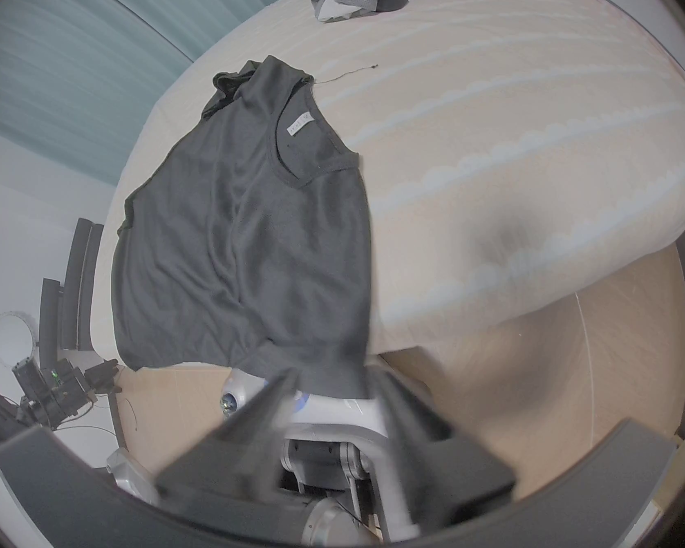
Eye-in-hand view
Q1. Is point (295, 148) more remote from the camera than point (472, 253)?
A) Yes
B) No
A1. A

Q2. How much distance separates the camera from point (250, 294)?
A) 0.168 meters
B) 0.101 meters
C) 0.281 meters
A2. A

Q3. Depth reading at point (432, 189)?
A) 0.067 meters
B) 0.286 meters
C) 0.139 meters
A3. C

